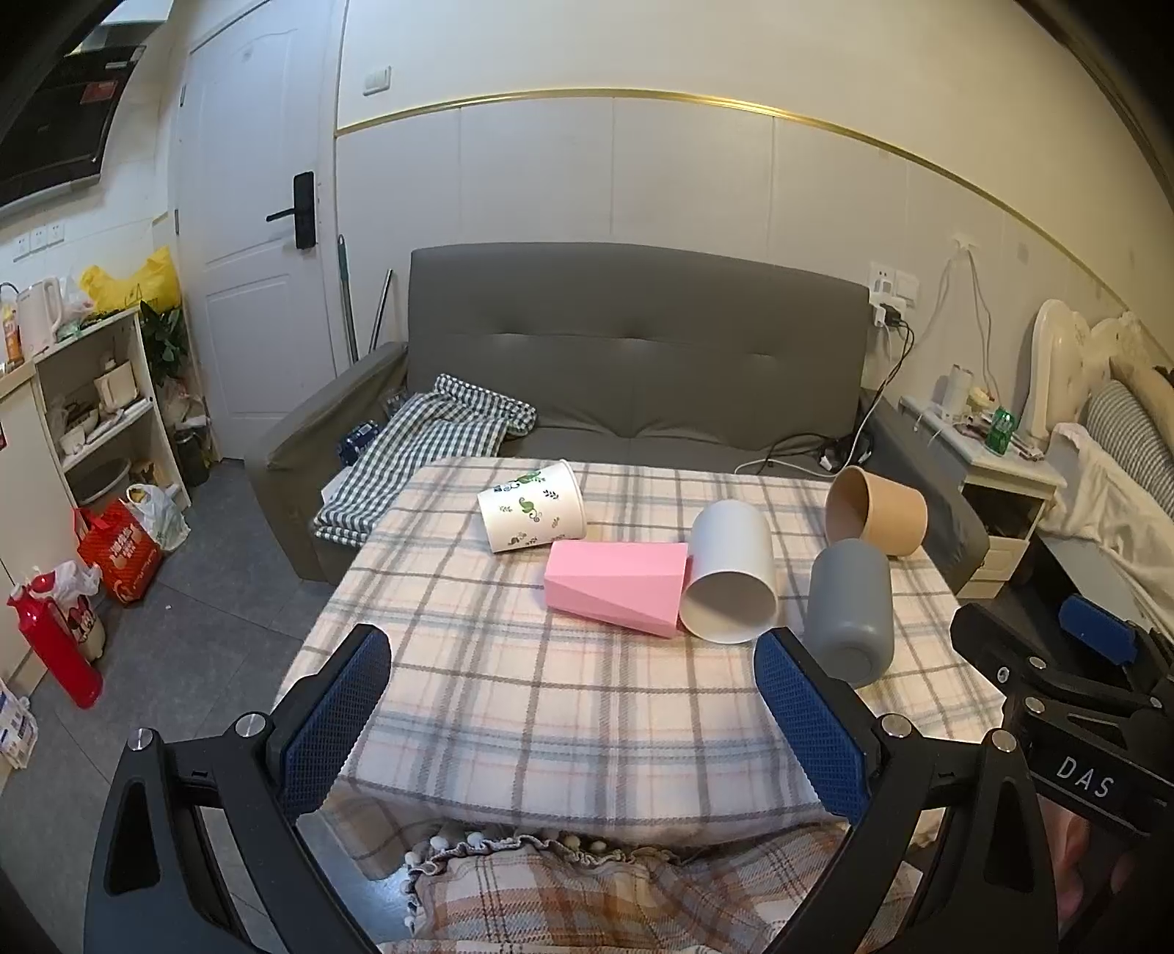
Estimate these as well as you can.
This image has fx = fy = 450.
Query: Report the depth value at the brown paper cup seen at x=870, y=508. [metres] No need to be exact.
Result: roughly 0.35 m
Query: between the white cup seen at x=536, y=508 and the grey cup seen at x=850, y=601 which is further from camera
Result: the white cup
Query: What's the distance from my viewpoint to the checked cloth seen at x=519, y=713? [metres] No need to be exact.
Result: roughly 0.26 m
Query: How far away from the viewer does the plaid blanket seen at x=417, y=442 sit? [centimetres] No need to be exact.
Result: roughly 89 cm
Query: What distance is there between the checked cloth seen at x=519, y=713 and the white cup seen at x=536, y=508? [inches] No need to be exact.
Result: roughly 7 in
